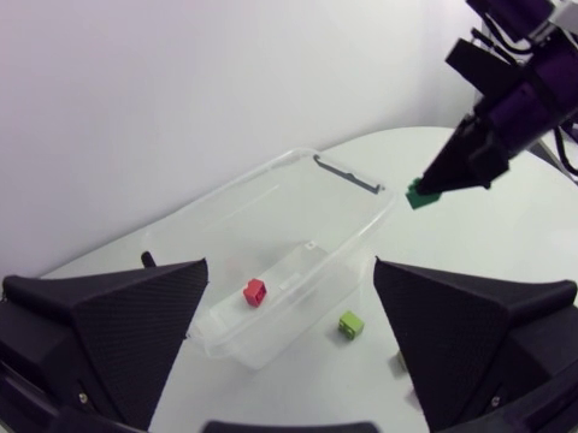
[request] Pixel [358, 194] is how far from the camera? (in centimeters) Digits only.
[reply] 37.1
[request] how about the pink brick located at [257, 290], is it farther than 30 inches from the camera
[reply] No.
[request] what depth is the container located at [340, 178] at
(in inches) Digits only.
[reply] 15.2
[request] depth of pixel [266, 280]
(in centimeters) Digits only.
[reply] 45.5
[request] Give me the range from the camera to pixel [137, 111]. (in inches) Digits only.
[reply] 17.8
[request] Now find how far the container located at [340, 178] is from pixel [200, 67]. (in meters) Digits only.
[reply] 0.360
